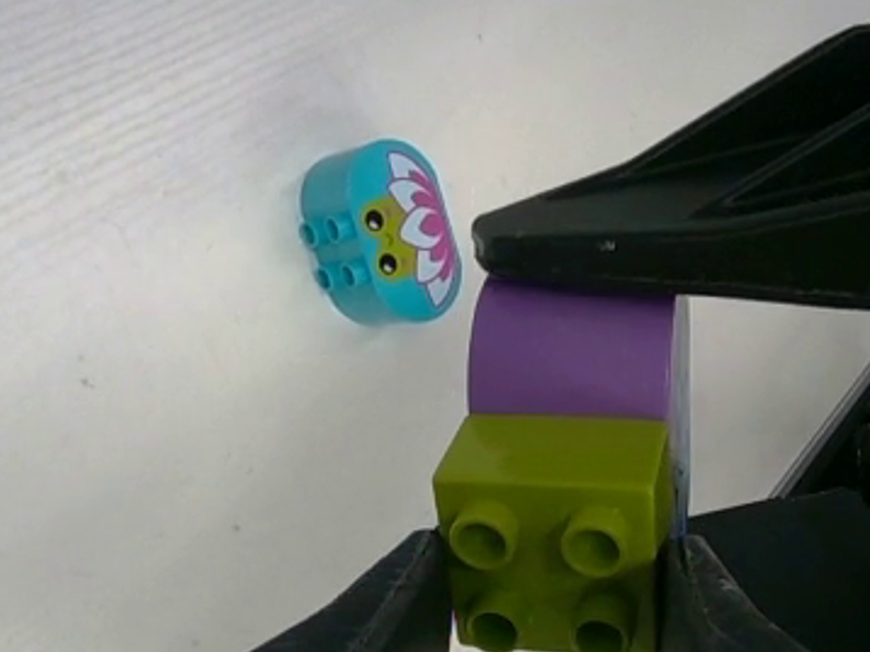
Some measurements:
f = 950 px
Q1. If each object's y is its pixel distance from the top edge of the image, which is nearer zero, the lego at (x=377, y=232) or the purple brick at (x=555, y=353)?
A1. the lego

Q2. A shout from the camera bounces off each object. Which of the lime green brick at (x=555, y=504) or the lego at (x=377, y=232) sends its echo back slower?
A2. the lego

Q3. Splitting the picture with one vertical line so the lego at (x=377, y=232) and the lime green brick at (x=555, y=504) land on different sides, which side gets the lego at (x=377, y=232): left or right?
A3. left

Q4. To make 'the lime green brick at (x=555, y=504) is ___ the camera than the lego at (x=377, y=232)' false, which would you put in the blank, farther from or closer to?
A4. farther from

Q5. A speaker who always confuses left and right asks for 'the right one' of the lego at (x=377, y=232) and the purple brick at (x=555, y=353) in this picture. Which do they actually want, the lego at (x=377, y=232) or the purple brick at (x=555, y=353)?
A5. the lego

